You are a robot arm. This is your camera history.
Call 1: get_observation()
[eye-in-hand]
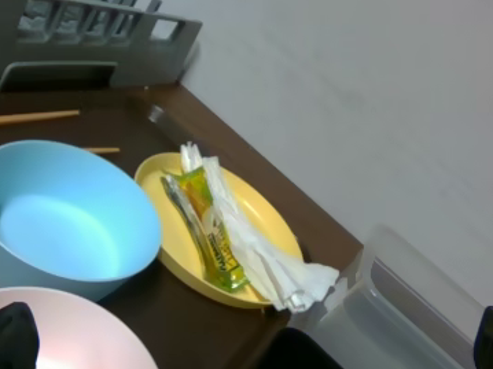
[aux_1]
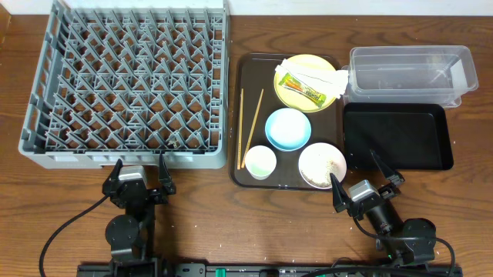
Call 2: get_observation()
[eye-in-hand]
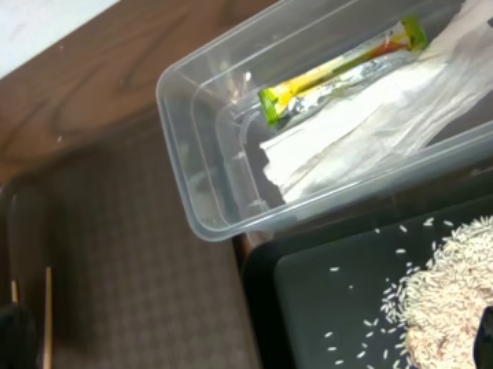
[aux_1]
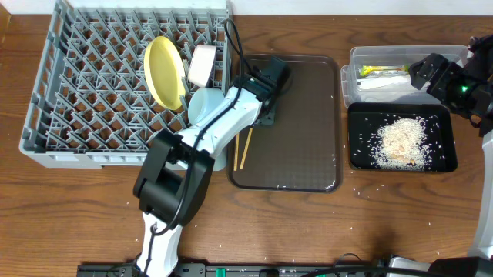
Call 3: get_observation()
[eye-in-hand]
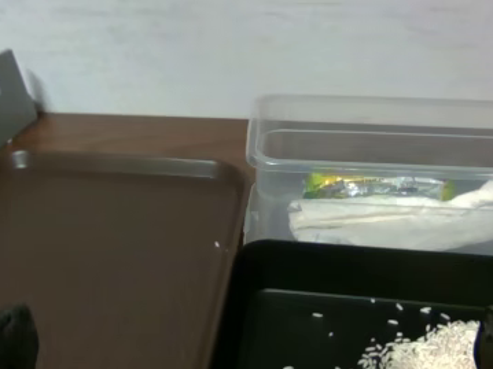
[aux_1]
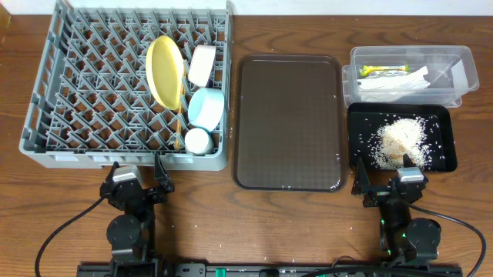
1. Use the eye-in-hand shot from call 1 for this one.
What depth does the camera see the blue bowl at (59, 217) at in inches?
12.9 inches
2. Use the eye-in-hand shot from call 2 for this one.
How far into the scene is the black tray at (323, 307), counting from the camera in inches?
13.7 inches
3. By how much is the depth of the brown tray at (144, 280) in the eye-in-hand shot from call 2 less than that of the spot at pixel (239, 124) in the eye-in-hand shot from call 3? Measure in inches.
7.3 inches
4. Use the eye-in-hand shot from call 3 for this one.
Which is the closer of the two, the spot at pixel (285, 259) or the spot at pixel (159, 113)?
the spot at pixel (285, 259)
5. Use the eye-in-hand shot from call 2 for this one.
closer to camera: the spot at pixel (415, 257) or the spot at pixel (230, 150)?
the spot at pixel (415, 257)
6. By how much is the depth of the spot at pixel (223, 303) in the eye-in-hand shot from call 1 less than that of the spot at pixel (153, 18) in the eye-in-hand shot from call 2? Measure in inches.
4.6 inches
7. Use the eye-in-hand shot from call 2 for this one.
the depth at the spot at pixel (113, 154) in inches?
18.2 inches
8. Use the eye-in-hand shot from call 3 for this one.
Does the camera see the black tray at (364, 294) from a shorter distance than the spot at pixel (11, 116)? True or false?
true
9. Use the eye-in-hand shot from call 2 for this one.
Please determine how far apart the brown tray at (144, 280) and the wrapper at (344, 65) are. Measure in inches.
10.3 inches
